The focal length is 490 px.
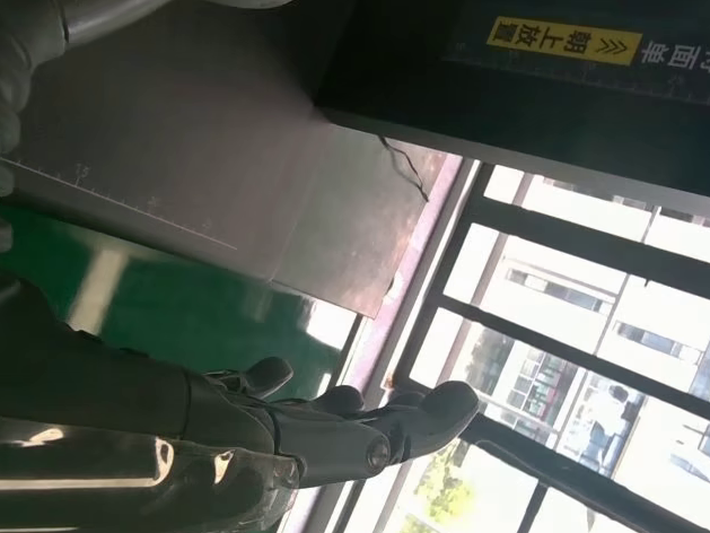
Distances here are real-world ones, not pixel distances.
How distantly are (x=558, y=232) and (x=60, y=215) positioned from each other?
3.02 metres

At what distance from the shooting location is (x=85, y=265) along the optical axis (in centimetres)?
29.8

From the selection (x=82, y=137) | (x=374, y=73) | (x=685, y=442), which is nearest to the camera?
(x=82, y=137)

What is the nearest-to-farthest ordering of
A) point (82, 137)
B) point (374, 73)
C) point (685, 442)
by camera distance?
point (82, 137) < point (374, 73) < point (685, 442)

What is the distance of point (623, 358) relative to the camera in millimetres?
2698

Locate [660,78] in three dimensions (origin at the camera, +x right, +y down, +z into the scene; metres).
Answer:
(0.178, -0.110, 0.287)

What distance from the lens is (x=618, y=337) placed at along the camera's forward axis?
273.3 centimetres

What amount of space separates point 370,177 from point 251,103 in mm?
223

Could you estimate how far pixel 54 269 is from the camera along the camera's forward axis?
0.28 m

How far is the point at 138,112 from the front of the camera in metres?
0.26

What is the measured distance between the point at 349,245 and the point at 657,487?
270.3 cm

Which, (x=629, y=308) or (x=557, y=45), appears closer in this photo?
(x=557, y=45)

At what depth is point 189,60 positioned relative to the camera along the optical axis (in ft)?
0.91

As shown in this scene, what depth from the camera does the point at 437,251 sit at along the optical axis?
9.631 ft

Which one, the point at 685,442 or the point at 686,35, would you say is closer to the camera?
the point at 686,35

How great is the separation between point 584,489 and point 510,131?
275.6 centimetres

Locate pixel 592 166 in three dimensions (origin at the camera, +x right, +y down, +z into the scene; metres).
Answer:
(0.142, -0.060, 0.294)

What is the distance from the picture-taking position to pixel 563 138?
0.30 metres

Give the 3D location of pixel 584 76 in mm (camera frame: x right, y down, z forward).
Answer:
(142, -118, 305)

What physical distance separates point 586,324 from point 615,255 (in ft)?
1.44

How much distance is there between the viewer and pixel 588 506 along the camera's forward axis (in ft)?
8.12

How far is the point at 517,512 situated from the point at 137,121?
288.0cm
